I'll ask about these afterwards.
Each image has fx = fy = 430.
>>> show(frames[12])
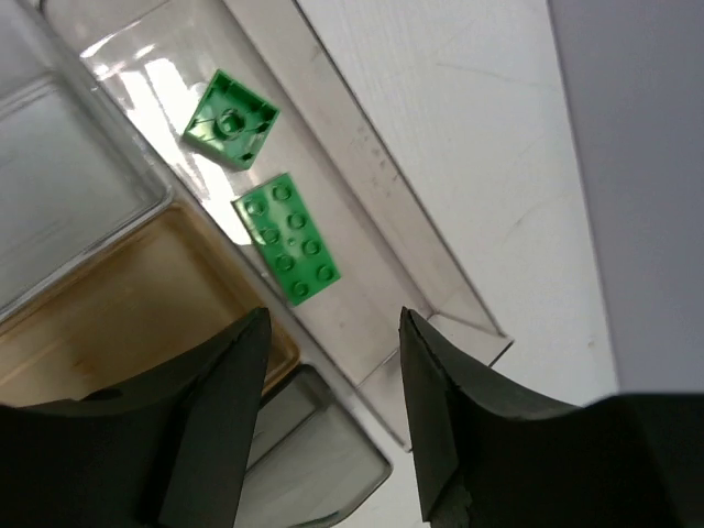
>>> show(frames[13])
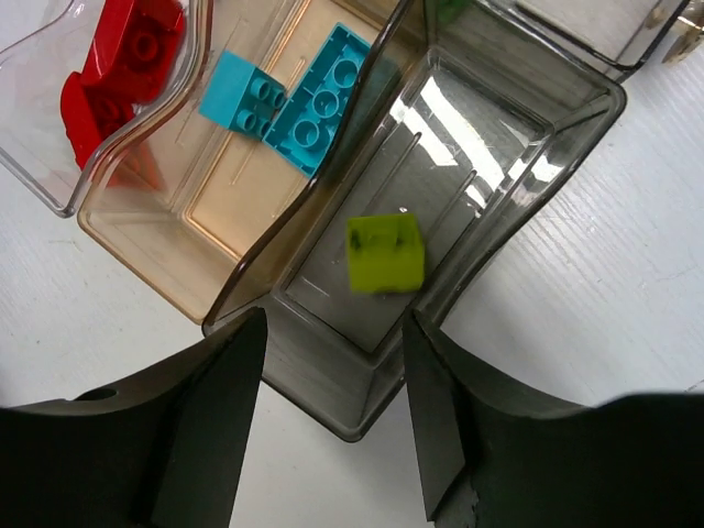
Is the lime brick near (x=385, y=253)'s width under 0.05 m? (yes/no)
Yes.
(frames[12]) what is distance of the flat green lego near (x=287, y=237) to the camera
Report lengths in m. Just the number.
0.220
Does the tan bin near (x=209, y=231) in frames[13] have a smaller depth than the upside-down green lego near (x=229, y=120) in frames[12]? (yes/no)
No.
